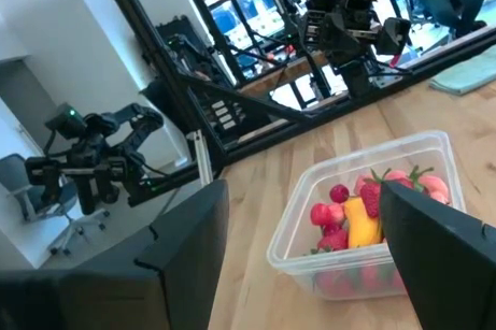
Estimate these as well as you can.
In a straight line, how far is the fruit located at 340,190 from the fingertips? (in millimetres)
306
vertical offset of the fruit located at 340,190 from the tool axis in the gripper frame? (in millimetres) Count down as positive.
146
